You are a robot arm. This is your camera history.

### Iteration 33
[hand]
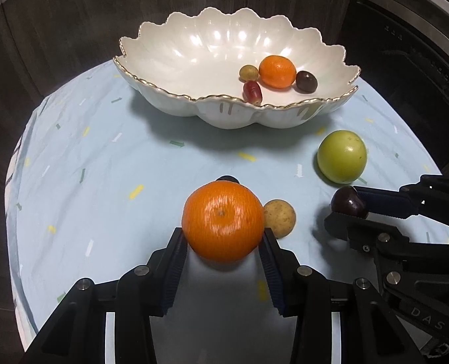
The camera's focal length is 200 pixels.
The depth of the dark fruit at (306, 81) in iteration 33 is 8 inches.

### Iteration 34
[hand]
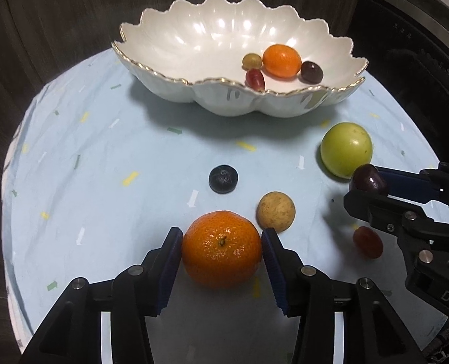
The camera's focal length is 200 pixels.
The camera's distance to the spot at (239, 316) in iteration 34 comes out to 4 inches.

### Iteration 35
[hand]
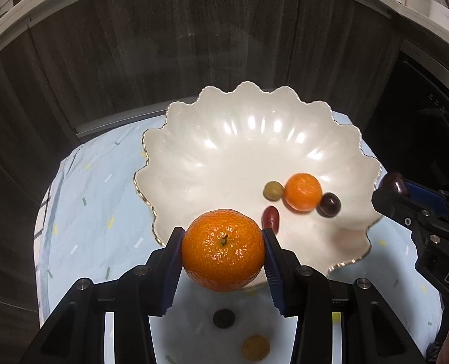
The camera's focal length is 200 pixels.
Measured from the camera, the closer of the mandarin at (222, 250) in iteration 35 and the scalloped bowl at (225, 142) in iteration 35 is the mandarin.
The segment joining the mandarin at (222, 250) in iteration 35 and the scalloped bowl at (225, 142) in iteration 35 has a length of 9 inches.
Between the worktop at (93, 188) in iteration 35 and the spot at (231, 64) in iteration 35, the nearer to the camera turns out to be the worktop at (93, 188) in iteration 35.
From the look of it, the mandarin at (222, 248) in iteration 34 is 4 inches from the camera.
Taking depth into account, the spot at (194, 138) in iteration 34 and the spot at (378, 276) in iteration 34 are 8 inches apart.
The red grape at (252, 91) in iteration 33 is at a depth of 8 inches.
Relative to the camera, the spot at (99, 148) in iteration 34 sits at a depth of 6 inches.
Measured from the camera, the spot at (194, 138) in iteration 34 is 7 inches away.
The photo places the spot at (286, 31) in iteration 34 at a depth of 10 inches.
